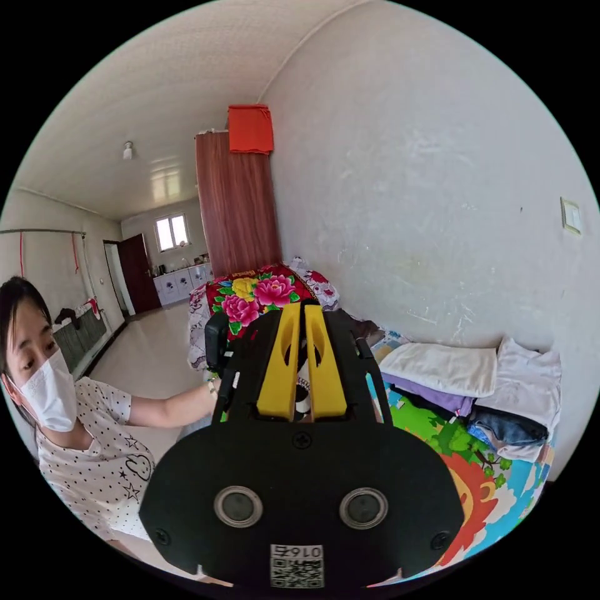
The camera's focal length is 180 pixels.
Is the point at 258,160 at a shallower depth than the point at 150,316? Yes
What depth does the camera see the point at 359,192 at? By my estimate, the point at 359,192 is 0.93m from the camera.
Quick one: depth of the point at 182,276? The distance between the lens and the point at 182,276 is 4.72m.
